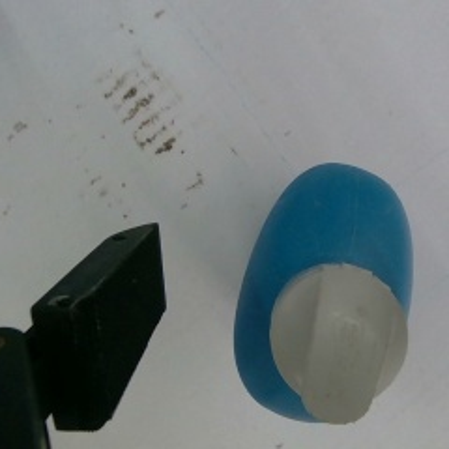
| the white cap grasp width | 33 millimeters |
